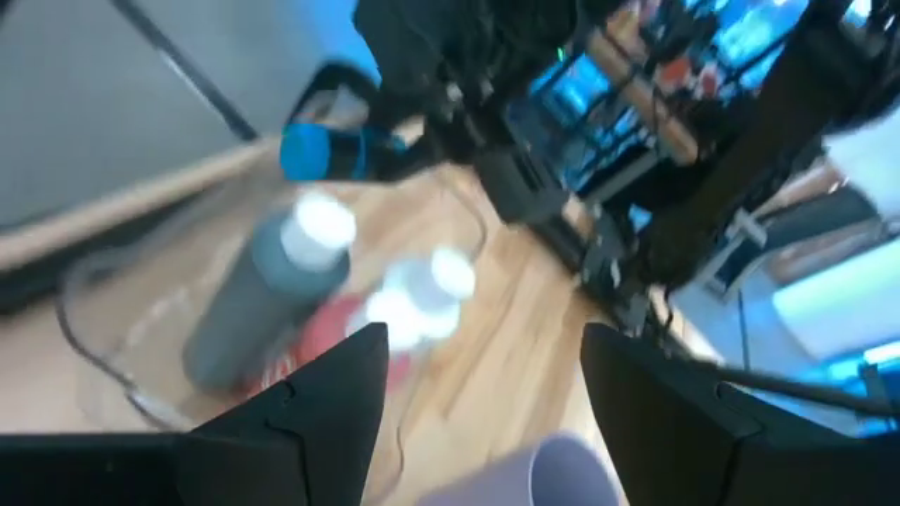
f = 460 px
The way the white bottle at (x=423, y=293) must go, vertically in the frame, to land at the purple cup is down.
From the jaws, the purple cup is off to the right as seen in the photo.
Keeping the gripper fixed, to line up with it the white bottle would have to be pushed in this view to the right.
